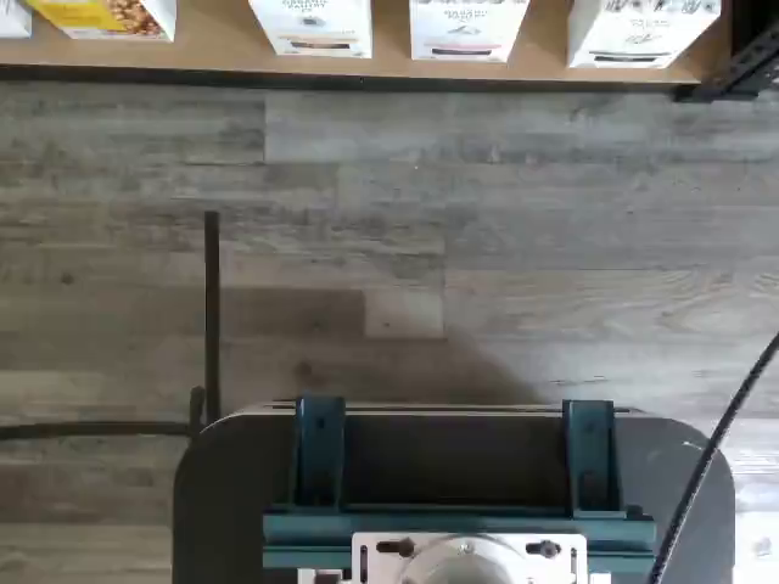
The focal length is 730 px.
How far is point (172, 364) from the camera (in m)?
1.010
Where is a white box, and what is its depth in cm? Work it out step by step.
Pixel: (612, 33)
Edge pixels: (569, 34), (700, 34)
Size in the image = 700 - 569 = 131 px
True size ≈ 15.5 cm
Distance from the camera = focal length * true size / size in the image = 730 * 15.5 / 131 = 86.4 cm
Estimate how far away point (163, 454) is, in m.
1.012
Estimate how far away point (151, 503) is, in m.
1.015
